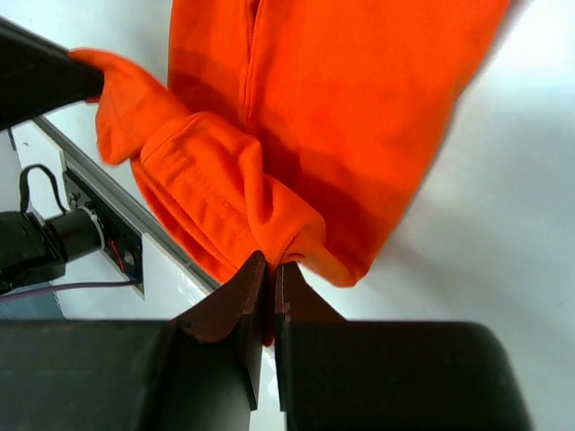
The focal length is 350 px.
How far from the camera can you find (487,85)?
5.78 inches

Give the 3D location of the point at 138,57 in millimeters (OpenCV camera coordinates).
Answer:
(-128, -141, 300)

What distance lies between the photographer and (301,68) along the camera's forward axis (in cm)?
19.7

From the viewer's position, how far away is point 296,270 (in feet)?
0.386

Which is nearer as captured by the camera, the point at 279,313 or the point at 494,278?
the point at 279,313

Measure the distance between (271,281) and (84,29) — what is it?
359mm

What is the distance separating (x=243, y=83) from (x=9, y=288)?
36.3 cm

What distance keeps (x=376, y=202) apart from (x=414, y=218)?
2.2 cm

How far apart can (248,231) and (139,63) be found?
0.223m

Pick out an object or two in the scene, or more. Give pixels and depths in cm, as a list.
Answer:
- cloth (359, 118): 18.6 cm

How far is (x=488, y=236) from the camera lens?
169mm

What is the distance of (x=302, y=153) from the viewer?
0.218 meters

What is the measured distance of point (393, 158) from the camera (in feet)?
0.603

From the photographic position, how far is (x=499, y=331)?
7.21 inches

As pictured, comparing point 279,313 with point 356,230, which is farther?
point 356,230

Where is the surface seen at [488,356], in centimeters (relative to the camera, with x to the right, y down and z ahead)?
(1.9, 1.3, 3.3)

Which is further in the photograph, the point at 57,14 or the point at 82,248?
the point at 82,248

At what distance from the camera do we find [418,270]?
0.663ft
